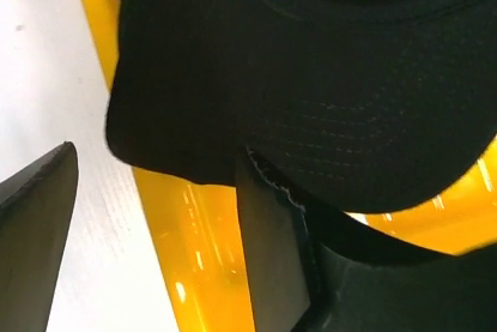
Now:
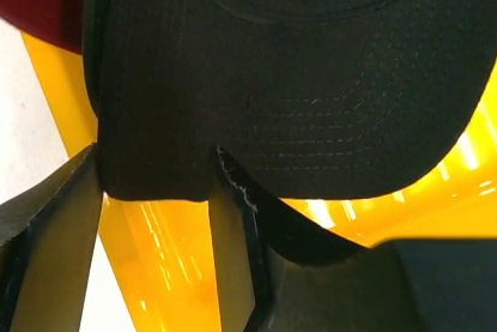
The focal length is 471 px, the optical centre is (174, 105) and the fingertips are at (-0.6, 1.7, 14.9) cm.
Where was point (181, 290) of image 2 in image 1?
[213, 271]
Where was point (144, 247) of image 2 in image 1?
[183, 219]
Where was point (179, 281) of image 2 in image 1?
[211, 261]
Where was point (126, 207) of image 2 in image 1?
[165, 178]
